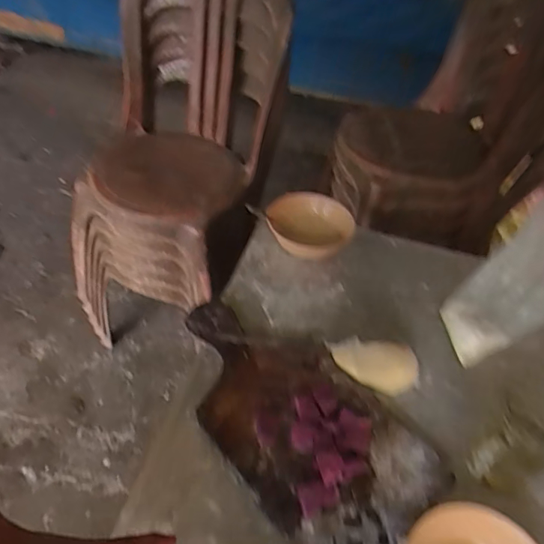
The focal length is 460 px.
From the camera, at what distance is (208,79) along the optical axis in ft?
4.170

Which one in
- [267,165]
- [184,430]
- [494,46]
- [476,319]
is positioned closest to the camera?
[184,430]

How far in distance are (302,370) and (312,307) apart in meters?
0.124

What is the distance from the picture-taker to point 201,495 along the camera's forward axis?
502mm

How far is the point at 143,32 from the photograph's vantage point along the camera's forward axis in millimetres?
1192

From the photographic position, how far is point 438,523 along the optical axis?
46.5 centimetres

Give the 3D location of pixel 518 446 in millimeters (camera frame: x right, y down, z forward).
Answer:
(245, 173, 461)

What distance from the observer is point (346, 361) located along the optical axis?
592 millimetres

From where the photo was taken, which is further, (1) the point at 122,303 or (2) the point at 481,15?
(1) the point at 122,303

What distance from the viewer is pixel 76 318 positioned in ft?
4.984

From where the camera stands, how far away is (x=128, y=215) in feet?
3.400

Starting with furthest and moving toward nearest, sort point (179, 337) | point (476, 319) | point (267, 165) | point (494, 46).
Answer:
point (179, 337), point (267, 165), point (494, 46), point (476, 319)

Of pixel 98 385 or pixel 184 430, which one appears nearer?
pixel 184 430

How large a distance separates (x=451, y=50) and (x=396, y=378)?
1.121m

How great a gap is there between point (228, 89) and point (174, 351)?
2.721 ft

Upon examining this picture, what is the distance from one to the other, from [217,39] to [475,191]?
757mm

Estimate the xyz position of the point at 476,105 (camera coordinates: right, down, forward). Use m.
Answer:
(0.564, -0.460, 1.280)

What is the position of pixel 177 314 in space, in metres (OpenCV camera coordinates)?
(-0.325, 0.146, 1.599)

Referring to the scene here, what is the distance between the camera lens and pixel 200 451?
1.757 ft

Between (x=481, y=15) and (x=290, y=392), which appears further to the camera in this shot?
(x=481, y=15)

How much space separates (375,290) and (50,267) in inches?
57.32

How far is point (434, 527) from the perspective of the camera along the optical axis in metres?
0.465

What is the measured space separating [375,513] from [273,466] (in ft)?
0.385
